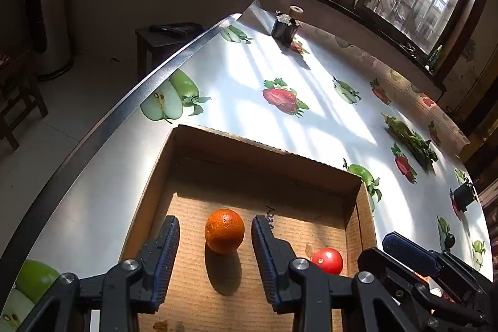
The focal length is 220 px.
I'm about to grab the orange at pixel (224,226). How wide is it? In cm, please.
2.8 cm
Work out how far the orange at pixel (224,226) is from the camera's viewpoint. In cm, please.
15.1 cm
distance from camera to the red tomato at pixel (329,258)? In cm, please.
15.3 cm
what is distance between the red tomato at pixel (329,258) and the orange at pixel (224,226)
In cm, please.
9.3 cm
